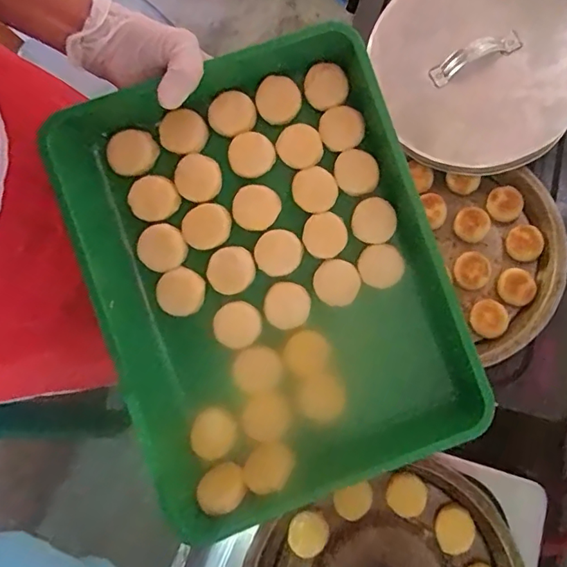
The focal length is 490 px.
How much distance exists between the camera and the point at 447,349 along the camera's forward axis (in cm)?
41.7

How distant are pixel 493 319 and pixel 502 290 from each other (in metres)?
0.033

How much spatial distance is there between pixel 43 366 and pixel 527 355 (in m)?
0.544

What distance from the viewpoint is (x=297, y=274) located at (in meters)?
0.434

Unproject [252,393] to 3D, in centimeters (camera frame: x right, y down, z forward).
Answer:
(-2.2, 9.2, 45.3)

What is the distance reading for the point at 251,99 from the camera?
1.377ft

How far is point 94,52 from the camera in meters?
0.407

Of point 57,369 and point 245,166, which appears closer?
point 245,166

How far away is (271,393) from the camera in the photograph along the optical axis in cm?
45.2

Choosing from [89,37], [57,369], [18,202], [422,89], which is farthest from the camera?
[57,369]

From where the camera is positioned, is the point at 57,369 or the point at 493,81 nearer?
the point at 493,81

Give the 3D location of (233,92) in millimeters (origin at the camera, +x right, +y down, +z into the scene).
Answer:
(-42, -167, 417)

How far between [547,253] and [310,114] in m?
0.300

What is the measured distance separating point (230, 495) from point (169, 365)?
11.7 cm

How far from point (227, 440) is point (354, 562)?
0.195 m

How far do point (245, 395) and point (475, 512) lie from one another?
0.836 feet

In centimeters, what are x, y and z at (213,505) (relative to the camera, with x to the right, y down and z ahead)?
(-5.0, 17.2, 43.3)

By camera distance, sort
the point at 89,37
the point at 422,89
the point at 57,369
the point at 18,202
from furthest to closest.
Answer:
1. the point at 57,369
2. the point at 422,89
3. the point at 18,202
4. the point at 89,37

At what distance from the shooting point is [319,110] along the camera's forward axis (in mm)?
414

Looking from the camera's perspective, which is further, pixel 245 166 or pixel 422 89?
pixel 422 89

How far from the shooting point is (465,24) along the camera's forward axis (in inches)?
20.32

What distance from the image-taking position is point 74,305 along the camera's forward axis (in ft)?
1.847

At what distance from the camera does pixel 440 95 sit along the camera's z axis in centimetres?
51.8
